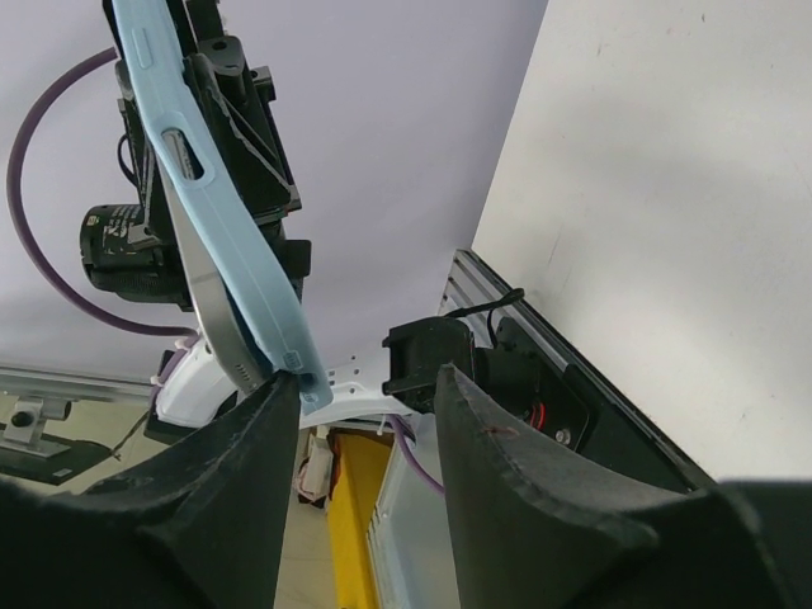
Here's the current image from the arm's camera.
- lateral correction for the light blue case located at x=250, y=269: Left
